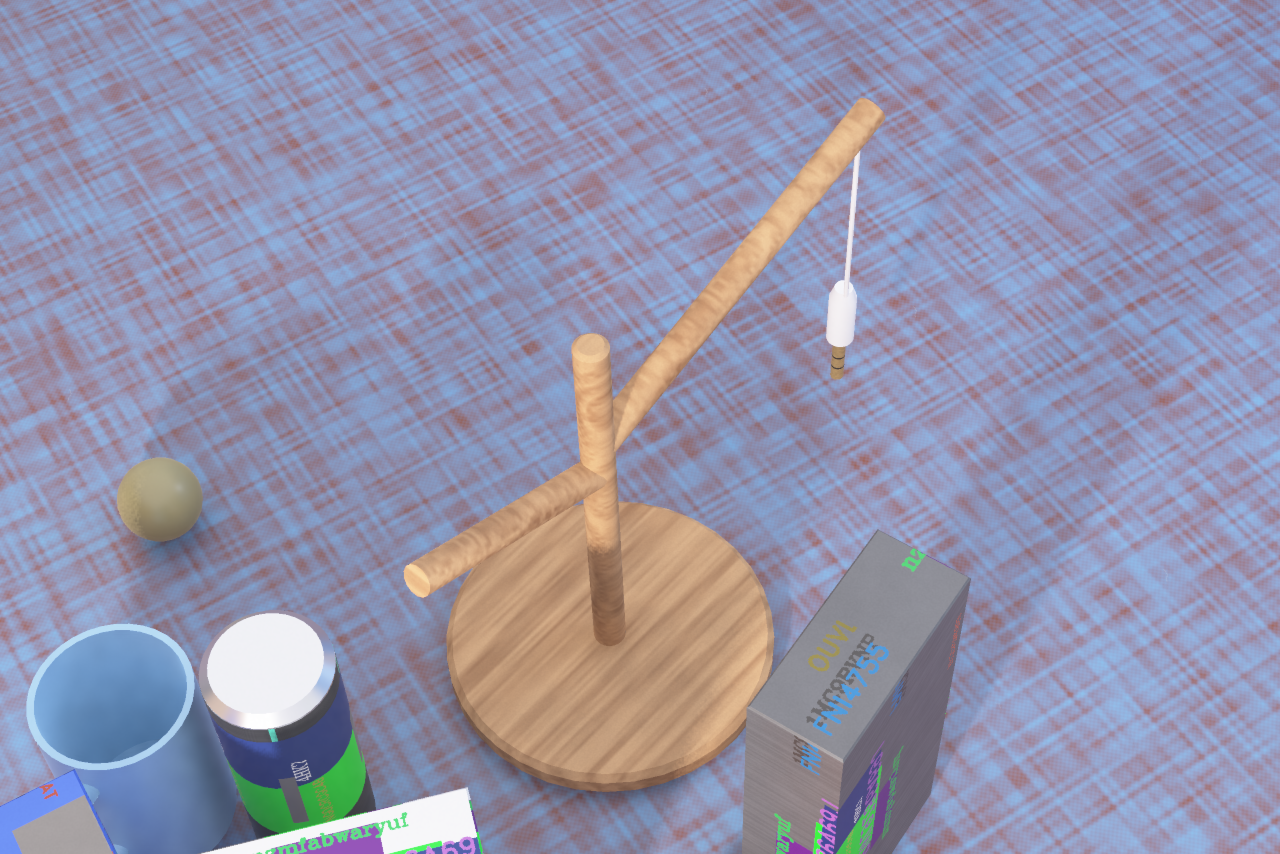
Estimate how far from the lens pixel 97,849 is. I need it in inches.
29.3
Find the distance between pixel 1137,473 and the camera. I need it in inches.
40.2
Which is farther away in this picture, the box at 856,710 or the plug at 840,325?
plug
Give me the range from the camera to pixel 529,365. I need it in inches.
42.2
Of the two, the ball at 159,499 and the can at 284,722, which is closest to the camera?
can
